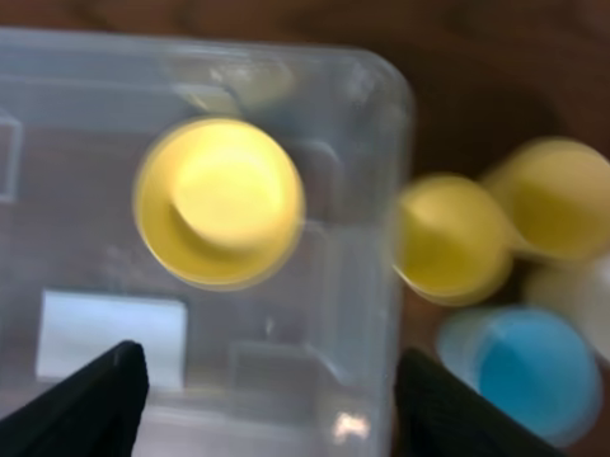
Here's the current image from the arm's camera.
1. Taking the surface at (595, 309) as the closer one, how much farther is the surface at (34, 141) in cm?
Approximately 5.8 cm
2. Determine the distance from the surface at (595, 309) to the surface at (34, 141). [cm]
Approximately 44.1 cm
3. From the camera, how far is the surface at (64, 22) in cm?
Approximately 34.7 cm
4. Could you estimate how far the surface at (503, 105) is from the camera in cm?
Approximately 36.9 cm
